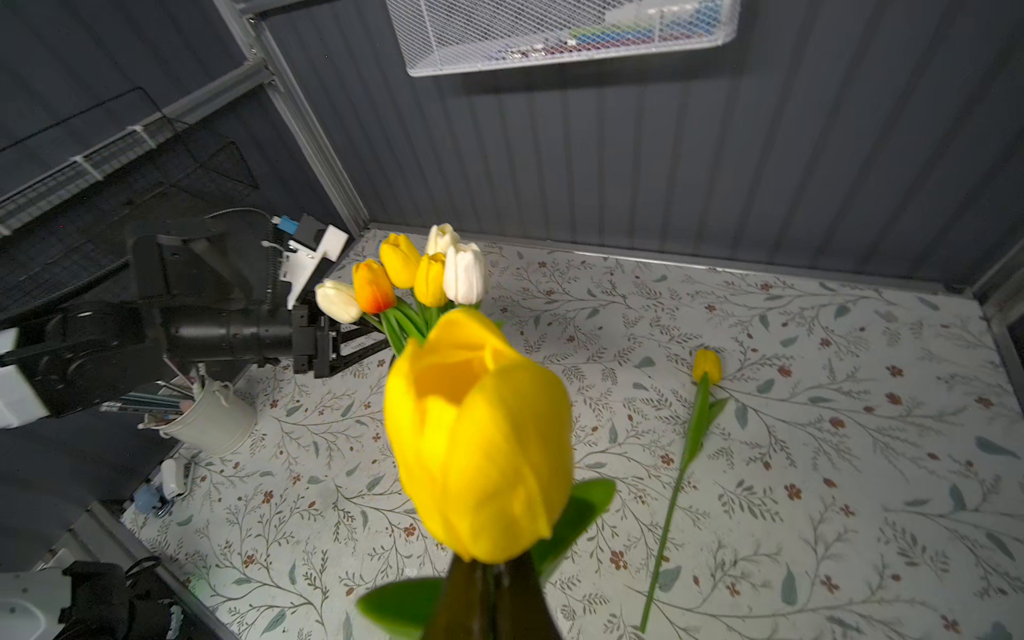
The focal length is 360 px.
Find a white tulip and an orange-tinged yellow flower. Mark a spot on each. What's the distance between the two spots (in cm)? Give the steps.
White tulip: at (464, 261), depth ≈ 27.0 cm
Orange-tinged yellow flower: at (375, 292), depth ≈ 30.4 cm
Gap in the image plane ≈ 8.1 cm
Depth gap = 30.4 − 27.0 = 3.4 cm
Straight-line distance = √(gap in the image plane² + depth gap²) = √(8.1² + 3.4²) = 8.8 cm
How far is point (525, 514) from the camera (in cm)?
6.7
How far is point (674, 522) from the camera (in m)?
0.406
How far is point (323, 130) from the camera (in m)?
0.820
